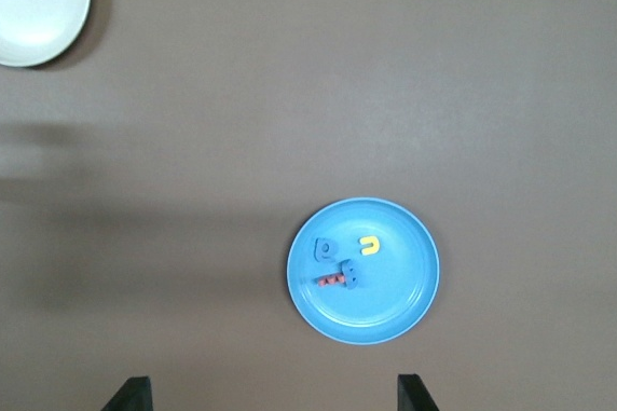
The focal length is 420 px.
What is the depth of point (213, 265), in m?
0.576
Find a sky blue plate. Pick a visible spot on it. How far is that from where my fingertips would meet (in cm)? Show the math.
Where the fingertips would meet: pixel (275, 381), depth ≈ 16.4 cm
Sky blue plate: pixel (391, 297), depth ≈ 56.6 cm
Forward = object depth − fingertip depth = 56.6 − 16.4 = 40.2 cm
Right of the fingertips ≈ 13.0 cm
Down from the fingertips ≈ 3.2 cm
Distance = √(forward² + right² + down²) = √(40.2² + 13.0² + 3.2²) = 42.4 cm
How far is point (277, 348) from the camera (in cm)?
59.1
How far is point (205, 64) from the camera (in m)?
0.536
